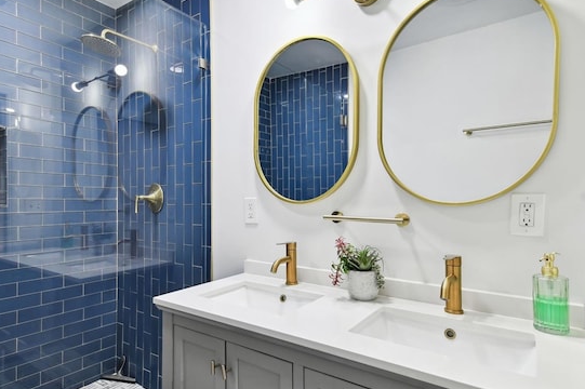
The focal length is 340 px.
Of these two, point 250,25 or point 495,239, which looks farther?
point 250,25

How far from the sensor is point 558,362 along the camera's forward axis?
32.0 inches

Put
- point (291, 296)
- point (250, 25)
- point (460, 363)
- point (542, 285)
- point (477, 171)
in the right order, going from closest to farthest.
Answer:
point (460, 363), point (542, 285), point (477, 171), point (291, 296), point (250, 25)

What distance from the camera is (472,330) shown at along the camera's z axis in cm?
104

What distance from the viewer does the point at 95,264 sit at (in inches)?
72.2

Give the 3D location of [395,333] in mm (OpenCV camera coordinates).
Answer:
(343, 468, 1165)

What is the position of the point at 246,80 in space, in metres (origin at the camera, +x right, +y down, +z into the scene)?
(-0.24, -0.59, 1.76)

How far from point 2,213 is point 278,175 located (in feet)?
4.14

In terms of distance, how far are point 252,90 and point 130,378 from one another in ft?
6.00

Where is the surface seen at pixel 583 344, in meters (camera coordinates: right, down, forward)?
(0.74, 0.38, 0.91)

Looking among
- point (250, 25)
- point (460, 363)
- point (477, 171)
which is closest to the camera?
point (460, 363)

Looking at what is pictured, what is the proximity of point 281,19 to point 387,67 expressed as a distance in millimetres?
619

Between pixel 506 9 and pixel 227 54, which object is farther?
pixel 227 54

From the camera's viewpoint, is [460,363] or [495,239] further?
[495,239]

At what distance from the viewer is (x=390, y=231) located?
4.38ft

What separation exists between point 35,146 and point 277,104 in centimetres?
116

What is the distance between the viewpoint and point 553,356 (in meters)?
0.85

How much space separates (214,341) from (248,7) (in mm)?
1587

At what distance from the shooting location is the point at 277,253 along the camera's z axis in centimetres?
164

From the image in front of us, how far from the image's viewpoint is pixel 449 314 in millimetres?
1113

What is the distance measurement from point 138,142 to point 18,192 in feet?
1.96

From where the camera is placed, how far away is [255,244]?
172cm

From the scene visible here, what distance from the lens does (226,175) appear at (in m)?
1.83
